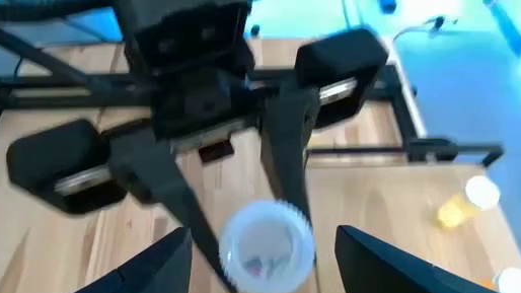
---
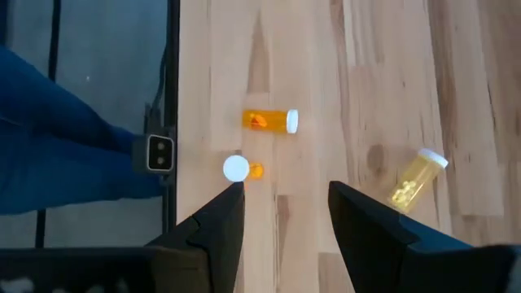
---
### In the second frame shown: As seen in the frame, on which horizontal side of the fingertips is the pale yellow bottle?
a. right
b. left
a

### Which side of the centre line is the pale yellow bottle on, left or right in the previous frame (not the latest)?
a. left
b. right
b

